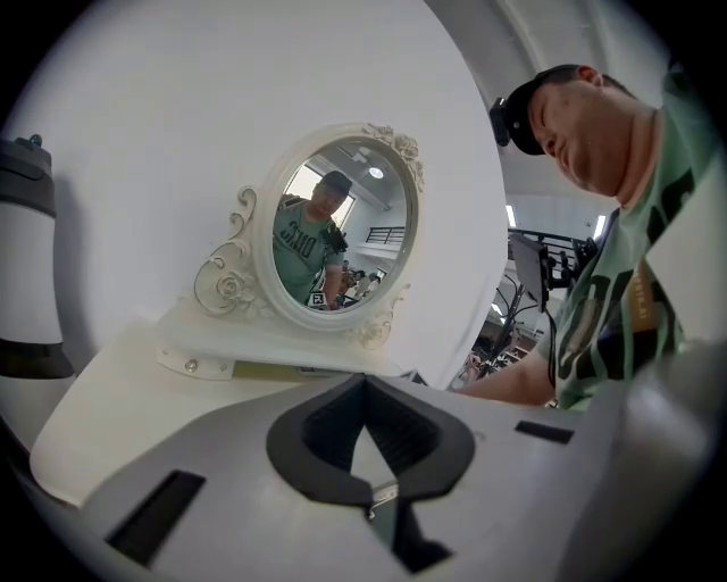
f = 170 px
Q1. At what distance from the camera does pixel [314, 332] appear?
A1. about 50.9 cm

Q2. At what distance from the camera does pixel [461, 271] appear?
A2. about 91.1 cm

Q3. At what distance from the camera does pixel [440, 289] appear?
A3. about 82.1 cm

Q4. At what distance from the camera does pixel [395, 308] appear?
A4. about 66.8 cm

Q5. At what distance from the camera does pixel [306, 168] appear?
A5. about 37.2 cm

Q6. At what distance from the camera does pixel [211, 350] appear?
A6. about 26.2 cm

